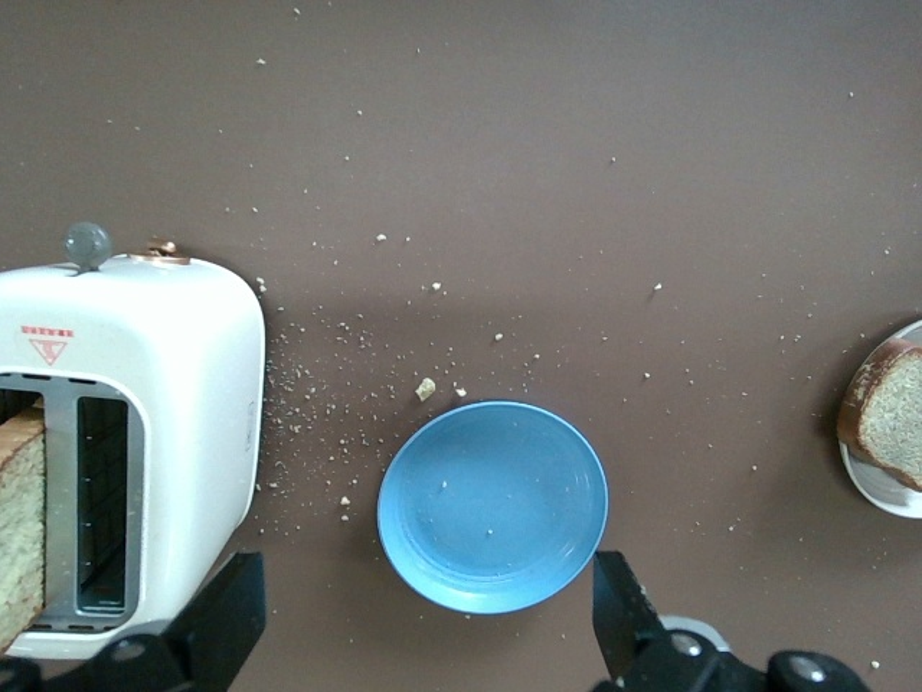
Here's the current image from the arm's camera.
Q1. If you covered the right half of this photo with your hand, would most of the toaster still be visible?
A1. Yes

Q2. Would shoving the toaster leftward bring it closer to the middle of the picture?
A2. No

